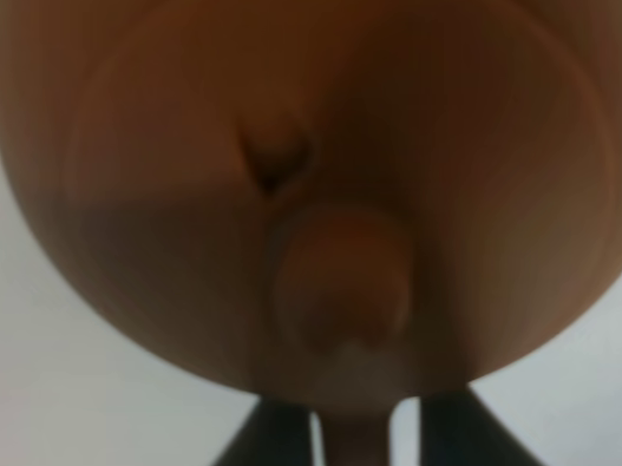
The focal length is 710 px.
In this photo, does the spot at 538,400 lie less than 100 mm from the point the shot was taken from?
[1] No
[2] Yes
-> [1] No
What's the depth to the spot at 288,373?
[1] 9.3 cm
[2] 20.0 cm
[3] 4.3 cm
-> [1] 9.3 cm
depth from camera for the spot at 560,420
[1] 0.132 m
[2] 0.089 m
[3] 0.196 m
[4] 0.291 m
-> [3] 0.196 m
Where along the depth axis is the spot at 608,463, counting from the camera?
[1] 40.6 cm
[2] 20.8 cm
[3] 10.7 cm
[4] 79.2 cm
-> [2] 20.8 cm
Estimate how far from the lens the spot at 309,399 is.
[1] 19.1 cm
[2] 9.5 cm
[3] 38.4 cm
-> [2] 9.5 cm
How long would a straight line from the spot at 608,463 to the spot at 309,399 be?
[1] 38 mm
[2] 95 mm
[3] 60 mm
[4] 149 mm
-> [4] 149 mm
